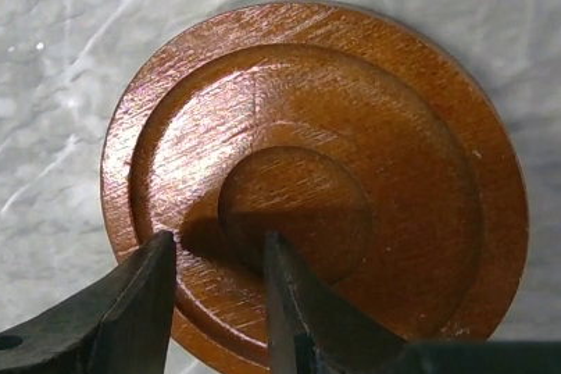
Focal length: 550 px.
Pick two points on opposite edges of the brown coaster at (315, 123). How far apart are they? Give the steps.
Actual span ≈ 10.8 cm
Opposite edges: (108, 235), (506, 138)
Span in the image = √((506 - 108)² + (235 - 138)²) = 410 px
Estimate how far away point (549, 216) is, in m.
0.128
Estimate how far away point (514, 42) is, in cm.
11.8
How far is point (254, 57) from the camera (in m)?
0.130
